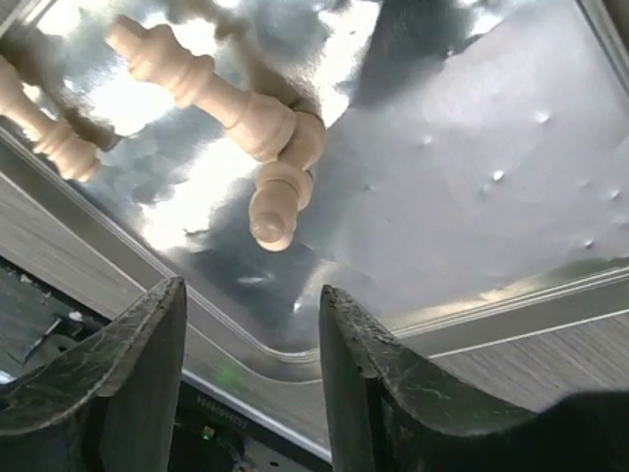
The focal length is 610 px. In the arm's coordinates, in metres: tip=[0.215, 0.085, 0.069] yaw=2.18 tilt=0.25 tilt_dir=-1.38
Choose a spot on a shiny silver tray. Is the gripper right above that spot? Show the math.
Shiny silver tray: pixel (390, 6)
Going straight down, the gripper lands at: (269, 228)
Error right in the image ≈ 0.022 m
Error up in the image ≈ 0.051 m
Image right, in the arm's axes = (cos(yaw), sin(yaw)) = (cos(2.18), sin(2.18)) = (-0.572, 0.820)
Image up, in the arm's axes = (-sin(yaw), cos(yaw)) = (-0.820, -0.572)
Move = error right * image right + error up * image up = 0.022 * (-0.572, 0.820) + 0.051 * (-0.820, -0.572) = (-0.054, -0.011) m
New position = tip + move = (0.215, 0.085) + (-0.054, -0.011) = (0.161, 0.074) m
Length of the move = sqrt((-0.054)^2 + (-0.011)^2) = 0.055 m
Lined up (within 0.02 m)? 0.055 >= 0.02, so no
